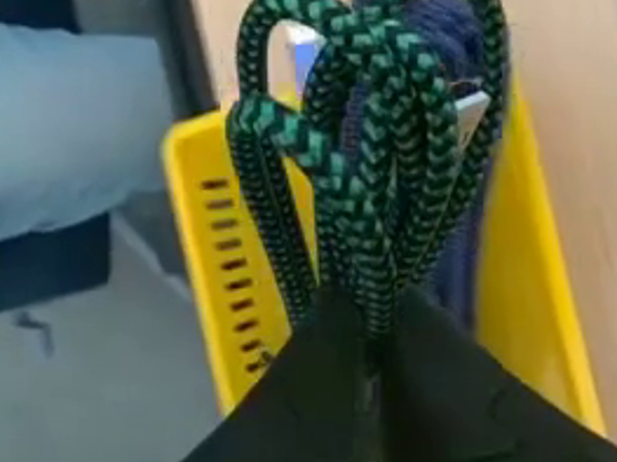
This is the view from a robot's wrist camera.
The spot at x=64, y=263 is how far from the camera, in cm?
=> About 78.0 cm
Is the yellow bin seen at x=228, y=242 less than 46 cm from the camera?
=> Yes
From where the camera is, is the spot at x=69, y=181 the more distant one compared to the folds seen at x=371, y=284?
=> Yes
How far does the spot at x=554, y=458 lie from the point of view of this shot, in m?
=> About 0.063 m
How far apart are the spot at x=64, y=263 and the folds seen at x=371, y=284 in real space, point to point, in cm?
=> About 72.9 cm
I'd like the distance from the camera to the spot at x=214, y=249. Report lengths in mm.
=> About 256 mm
